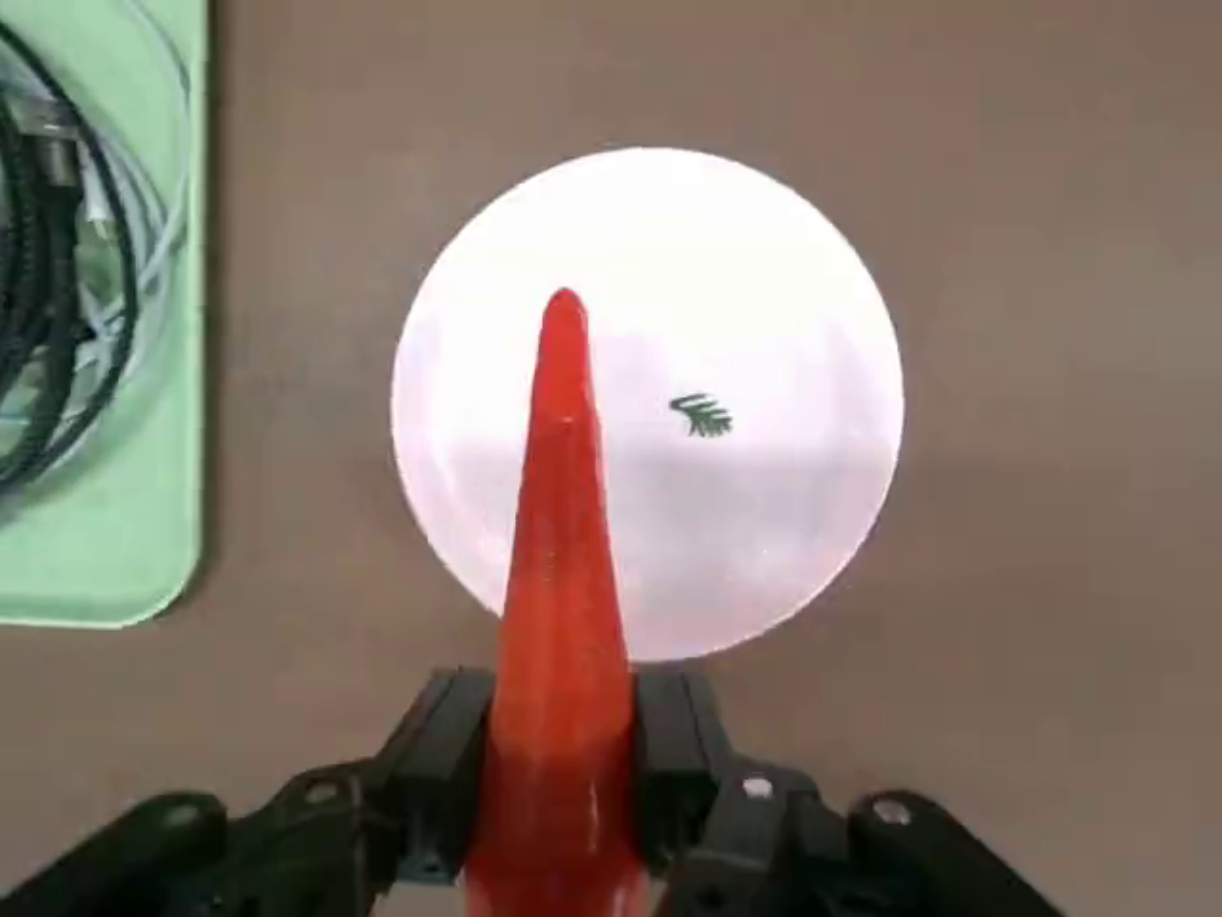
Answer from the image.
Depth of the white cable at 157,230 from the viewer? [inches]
Depth: 10.2 in.
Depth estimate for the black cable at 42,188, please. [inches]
9.5 in, roughly.
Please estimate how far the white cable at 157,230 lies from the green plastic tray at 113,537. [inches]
Around 4.5 in.
